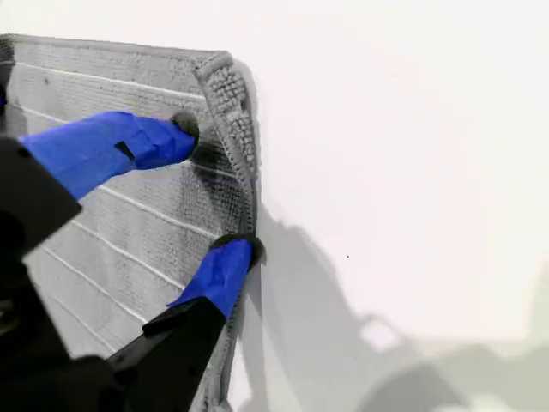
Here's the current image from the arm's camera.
[request] How far is it from point (461,209) over to point (346,241) (cm)? No need to be exact. Return JSON.
[reply] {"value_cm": 3}
[request] What is the depth value of point (178,46) (cm)? No need to be exact. Return JSON.
[reply] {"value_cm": 14}
[request] If you stretched a string from point (221,227) straight to point (406,314), how long would it be (cm)? No need to be exact. Return JSON.
[reply] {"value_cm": 7}
[request] Could you estimate how far point (346,241) is from the camera (cm)? No need to be exact. Return JSON.
[reply] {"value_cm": 12}
[request] does point (123,80) exceed 10 cm in distance from the camera
Return JSON.
[reply] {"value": true}
[request] How far is it from point (178,46) over to point (123,80) (cm)? No need to be exact. Return JSON.
[reply] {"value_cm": 4}
[request] What is the distance between the camera and point (397,235) (cm)? No need to be exact. Return JSON.
[reply] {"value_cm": 11}
